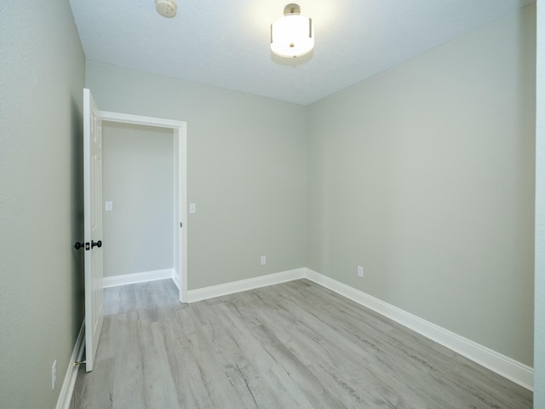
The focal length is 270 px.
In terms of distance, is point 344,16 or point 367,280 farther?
point 367,280

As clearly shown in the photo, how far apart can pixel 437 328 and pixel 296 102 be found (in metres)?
3.23

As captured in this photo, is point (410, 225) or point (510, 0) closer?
point (510, 0)

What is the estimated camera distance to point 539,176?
102 cm

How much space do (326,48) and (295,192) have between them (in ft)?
6.62

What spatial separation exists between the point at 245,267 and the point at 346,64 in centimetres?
270

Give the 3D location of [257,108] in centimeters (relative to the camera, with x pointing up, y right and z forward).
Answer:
(131, -20, 364)

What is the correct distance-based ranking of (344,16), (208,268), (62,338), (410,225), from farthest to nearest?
1. (208,268)
2. (410,225)
3. (344,16)
4. (62,338)

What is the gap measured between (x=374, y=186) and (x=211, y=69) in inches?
85.9

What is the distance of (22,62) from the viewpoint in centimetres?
107

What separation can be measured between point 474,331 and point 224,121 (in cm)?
331

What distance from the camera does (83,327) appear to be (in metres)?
2.43

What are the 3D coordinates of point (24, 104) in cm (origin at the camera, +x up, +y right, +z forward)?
(41, -102, 109)

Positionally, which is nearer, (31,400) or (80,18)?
(31,400)

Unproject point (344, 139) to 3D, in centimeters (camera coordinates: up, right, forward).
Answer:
(83, 91, 340)

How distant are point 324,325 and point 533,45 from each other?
9.04 feet

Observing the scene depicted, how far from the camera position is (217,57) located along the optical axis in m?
2.60

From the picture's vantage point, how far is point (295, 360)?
7.08 ft

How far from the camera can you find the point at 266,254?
381cm

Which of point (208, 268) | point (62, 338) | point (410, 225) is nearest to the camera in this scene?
point (62, 338)

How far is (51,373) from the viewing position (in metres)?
1.42

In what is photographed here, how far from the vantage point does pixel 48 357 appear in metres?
1.38

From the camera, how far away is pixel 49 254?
4.68ft
